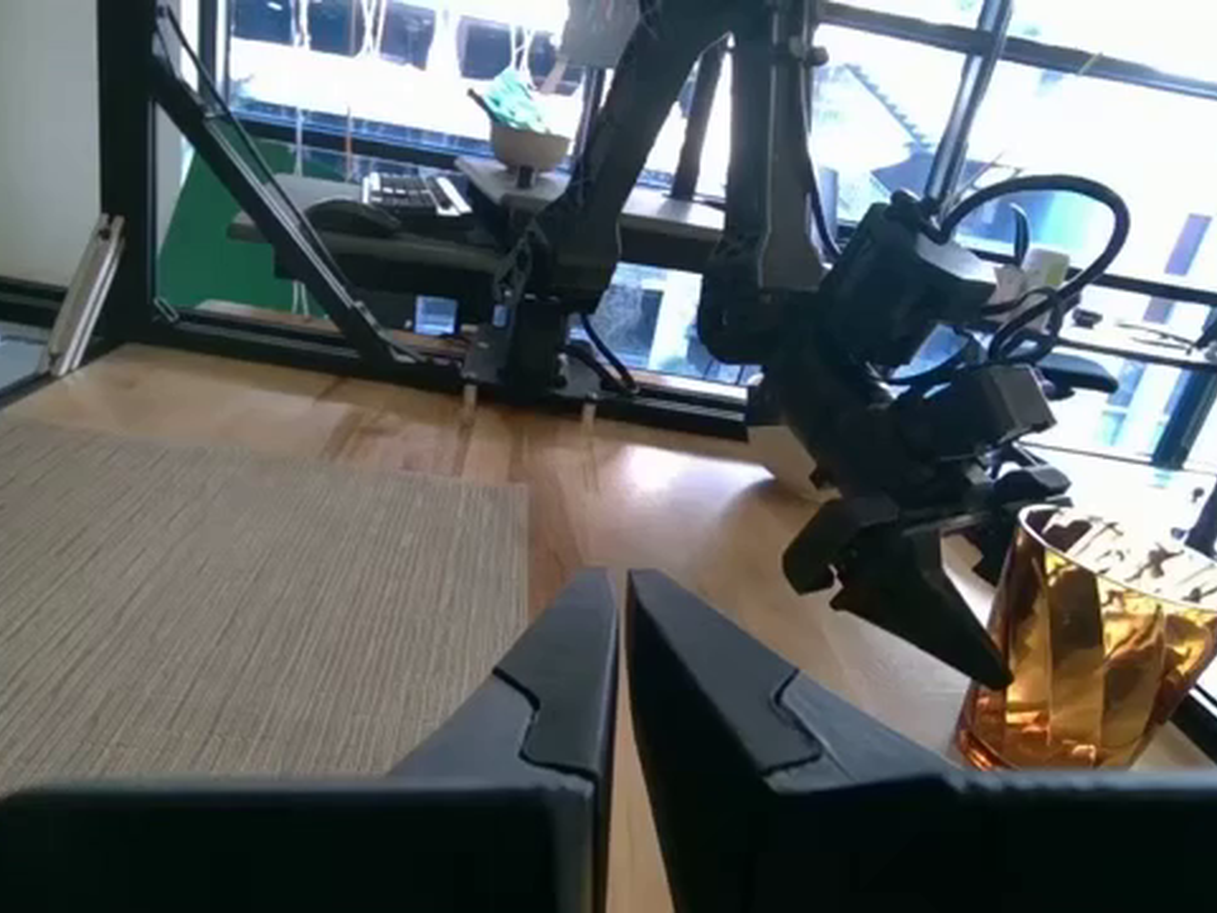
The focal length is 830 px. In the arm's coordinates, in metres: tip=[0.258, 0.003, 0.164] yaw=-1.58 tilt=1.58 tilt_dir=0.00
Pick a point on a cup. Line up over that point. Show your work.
Cup: pixel (1119, 609)
Spot straight below the gripper: below the image
Gap right in the image ≈ 0.235 m
Gap up in the image ≈ 0.194 m
Image right, in the arm's axes = (cos(yaw), sin(yaw)) = (cos(-1.58), sin(-1.58)) = (-0.009, -1.000)
Image up, in the arm's axes = (-sin(yaw), cos(yaw)) = (1.000, -0.009)
Move = gap right * image right + gap up * image up = 0.235 * (-0.009, -1.000) + 0.194 * (1.000, -0.009) = (0.192, -0.237) m
Target = tip + move = (0.258, 0.003) + (0.192, -0.237) = (0.450, -0.234) m
Length of the move = sqrt(0.192^2 + (-0.237)^2) = 0.305 m
Lined up before moving (within 0.02 m)? 0.305 >= 0.02, so no
